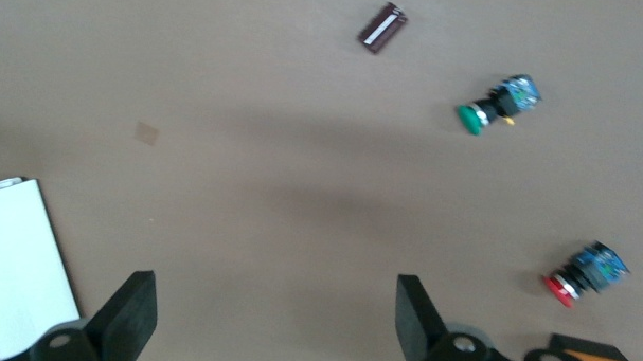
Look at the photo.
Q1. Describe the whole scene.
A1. A plain beige-grey surface is seen from above, with dark gripper fingers reaching in from the bottom edge. On the right lie a green-capped part and a red-capped part, both with blue and black bodies, and a small dark bar with a white stripe sits near the top. A white flat object is partly visible at the left edge.

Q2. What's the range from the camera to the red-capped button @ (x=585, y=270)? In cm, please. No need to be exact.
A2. 45

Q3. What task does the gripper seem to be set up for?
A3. Picking up small parts from a surface.

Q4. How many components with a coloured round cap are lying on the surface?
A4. There are two components with a coloured round cap.

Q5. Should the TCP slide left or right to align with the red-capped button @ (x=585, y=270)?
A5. right

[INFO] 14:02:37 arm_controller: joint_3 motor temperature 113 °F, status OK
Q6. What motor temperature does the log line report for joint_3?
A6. The log reports a motor temperature of 113 °F for joint_3.

